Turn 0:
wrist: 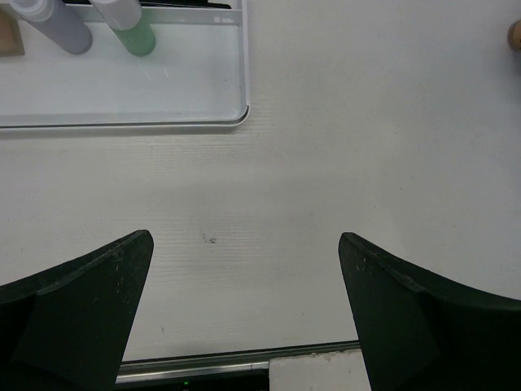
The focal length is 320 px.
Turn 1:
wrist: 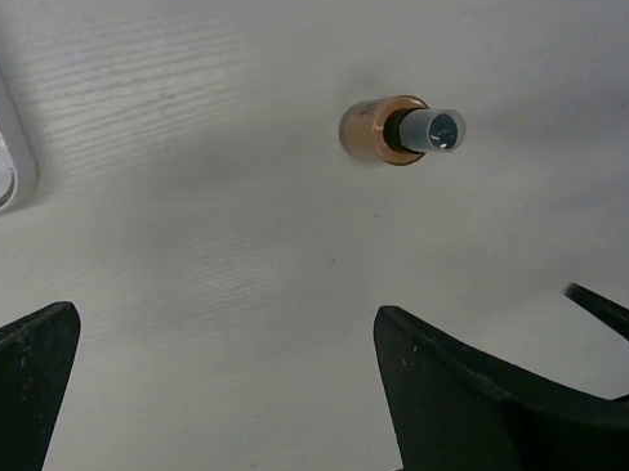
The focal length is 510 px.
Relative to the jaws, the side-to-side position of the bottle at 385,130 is 8 centimetres right.
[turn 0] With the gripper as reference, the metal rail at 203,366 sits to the left.
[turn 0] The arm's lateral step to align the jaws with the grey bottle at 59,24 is 15 centimetres left.
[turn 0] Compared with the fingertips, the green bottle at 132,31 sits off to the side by 10 centimetres left.
